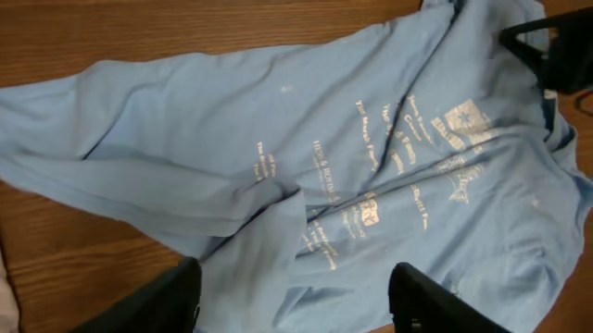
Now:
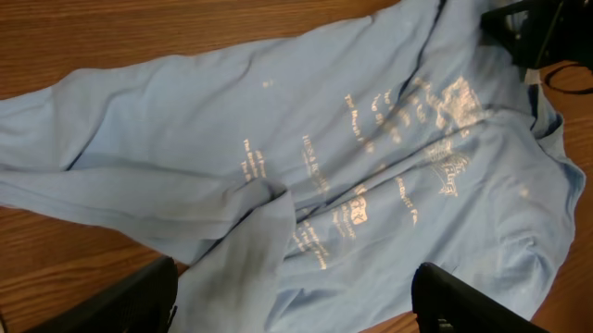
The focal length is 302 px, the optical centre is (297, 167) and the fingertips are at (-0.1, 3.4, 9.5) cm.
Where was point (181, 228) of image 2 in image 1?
[191, 225]
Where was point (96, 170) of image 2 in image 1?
[112, 162]
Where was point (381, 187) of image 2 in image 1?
[392, 192]
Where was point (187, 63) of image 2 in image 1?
[209, 62]
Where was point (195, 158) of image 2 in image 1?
[209, 157]
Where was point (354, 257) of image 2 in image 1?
[363, 258]
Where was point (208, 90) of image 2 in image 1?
[227, 90]
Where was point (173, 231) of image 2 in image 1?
[183, 227]
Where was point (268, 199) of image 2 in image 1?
[279, 197]
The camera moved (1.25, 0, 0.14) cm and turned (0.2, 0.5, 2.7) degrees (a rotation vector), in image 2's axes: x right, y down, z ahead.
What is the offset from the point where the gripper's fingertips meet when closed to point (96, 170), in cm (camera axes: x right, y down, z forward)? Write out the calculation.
In image 1: (112, 162)
Lens distortion: small, but there's too little parallax to triangulate reliably
Depth by eye ≈ 26.7 cm
Right of the camera ≈ -18.0 cm
Down from the camera ≈ 0.3 cm
From the fingertips = (right, down, depth) - fingertips = (-18.0, 0.3, 26.7) - (-0.1, 3.4, 9.5) = (-17.9, -3.1, 17.2) cm
Between the fingers? no
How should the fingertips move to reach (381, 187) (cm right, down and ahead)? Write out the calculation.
In image 1: (392, 192)
Lens distortion: small
Without the rotation = (392, 192) rotated by (-0.2, -0.5, -2.7) degrees = (390, 189)
Parallax in x = 390 - 381 = 9 px, too small to triangulate
Depth by eye ≈ 34.6 cm
Right of the camera = (x - centre x) × depth / focal length = (381 - 297) × 34.6 / 302 = 9.6 cm
Down from the camera = (y - centre y) × depth / focal length = (187 - 167) × 34.6 / 302 = 2.3 cm
From the fingertips = (right, down, depth) - fingertips = (9.6, 2.3, 34.6) - (-0.1, 3.4, 9.5) = (9.7, -1.1, 25.1) cm
Between the fingers? no
